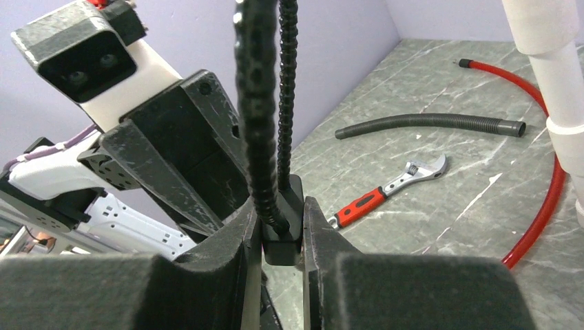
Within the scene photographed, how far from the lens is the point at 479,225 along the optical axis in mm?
423

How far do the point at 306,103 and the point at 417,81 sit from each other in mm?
304

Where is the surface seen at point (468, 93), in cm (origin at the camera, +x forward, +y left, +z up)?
(58.9, -34.0, 14.0)

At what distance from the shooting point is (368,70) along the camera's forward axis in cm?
90.4

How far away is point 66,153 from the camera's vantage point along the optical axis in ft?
1.153

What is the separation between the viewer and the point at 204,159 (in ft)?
0.621

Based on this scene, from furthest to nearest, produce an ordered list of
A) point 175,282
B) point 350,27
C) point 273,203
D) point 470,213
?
1. point 350,27
2. point 470,213
3. point 273,203
4. point 175,282

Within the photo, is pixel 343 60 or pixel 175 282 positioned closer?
pixel 175 282

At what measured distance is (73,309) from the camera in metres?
0.030

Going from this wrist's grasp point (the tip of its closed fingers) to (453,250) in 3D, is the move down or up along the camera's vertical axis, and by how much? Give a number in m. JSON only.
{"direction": "down", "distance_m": 0.106}

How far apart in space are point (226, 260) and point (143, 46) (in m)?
0.162

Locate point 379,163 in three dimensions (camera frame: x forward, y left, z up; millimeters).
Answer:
(625, -171, 1)

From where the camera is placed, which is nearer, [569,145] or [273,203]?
[273,203]

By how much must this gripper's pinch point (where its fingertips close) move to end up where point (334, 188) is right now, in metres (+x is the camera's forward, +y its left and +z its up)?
(0.517, -0.088, -0.036)

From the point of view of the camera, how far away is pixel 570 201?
37.2cm

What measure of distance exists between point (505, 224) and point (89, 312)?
0.486 meters

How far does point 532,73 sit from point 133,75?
0.627 m

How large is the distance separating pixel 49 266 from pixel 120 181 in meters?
0.315

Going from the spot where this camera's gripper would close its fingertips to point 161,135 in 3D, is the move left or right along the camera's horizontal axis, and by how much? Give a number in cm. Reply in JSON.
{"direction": "left", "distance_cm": 7.6}

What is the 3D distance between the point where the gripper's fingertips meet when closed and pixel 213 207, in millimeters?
63

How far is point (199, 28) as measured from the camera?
69.7cm

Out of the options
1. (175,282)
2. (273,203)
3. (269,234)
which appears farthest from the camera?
(269,234)

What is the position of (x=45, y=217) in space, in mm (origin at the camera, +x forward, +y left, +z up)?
(434, 369, -79)

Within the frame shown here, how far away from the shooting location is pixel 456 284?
0.103ft

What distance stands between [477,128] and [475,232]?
0.191 meters

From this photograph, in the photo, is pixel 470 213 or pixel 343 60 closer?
pixel 470 213

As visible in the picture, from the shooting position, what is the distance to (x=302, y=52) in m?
0.808
